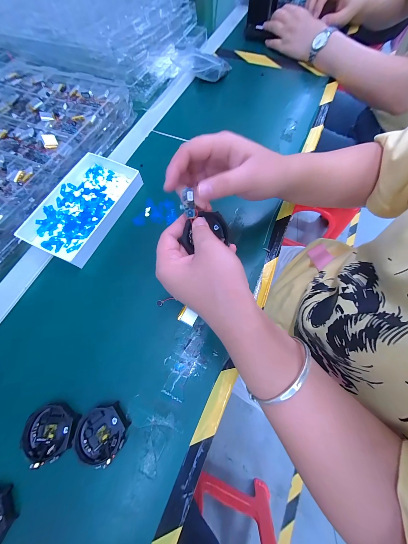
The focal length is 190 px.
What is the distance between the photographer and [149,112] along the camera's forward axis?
395mm

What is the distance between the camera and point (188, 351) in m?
0.233

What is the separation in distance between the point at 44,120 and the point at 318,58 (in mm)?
572

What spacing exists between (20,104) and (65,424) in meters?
0.536

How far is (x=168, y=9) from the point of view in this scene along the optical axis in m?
0.430

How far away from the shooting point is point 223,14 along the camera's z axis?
790 millimetres

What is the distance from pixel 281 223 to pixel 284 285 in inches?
5.27

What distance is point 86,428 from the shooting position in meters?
0.205

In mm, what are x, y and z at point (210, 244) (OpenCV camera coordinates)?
(5, -22, 154)

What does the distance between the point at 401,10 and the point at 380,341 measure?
887mm

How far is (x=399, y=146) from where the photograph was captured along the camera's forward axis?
231mm

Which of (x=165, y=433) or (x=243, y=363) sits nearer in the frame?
(x=243, y=363)

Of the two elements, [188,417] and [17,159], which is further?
[17,159]

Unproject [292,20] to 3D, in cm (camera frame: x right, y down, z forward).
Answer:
(19.3, -54.8, 41.9)

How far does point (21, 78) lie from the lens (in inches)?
15.36

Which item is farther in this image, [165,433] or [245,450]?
[245,450]

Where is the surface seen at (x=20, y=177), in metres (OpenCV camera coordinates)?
(-0.273, -0.141, 0.286)

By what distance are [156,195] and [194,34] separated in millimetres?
481

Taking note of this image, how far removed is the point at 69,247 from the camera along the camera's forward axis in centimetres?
28.6

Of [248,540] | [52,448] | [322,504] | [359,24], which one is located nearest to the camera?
[322,504]

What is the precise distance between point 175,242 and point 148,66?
48.4 centimetres

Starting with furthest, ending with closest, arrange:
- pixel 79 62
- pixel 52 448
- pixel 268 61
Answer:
pixel 268 61 > pixel 79 62 > pixel 52 448

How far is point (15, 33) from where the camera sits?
41.6 centimetres
